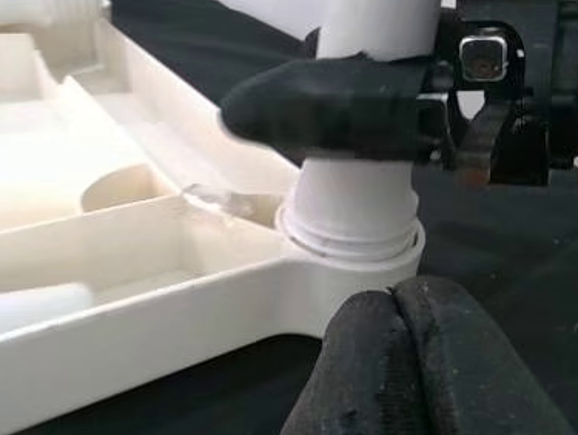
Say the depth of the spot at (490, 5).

about 0.160 m

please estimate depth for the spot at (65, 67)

about 0.396 m

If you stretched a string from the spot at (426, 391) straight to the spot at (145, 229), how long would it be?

about 0.188 m

